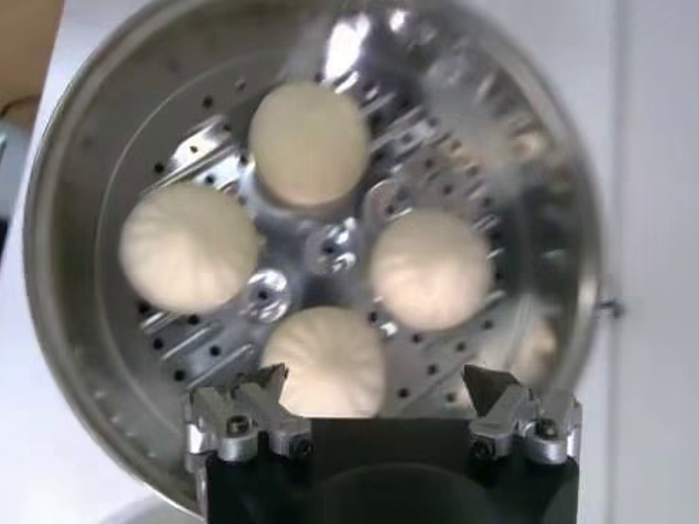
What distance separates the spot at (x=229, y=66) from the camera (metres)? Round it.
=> Approximately 0.29 metres
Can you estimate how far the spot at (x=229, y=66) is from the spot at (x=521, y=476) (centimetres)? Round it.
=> Approximately 28 centimetres
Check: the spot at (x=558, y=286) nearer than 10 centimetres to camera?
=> No
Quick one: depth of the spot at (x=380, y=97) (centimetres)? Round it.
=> Approximately 31 centimetres
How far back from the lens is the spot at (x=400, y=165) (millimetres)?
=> Approximately 309 millimetres
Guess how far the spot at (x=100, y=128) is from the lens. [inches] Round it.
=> Approximately 10 inches
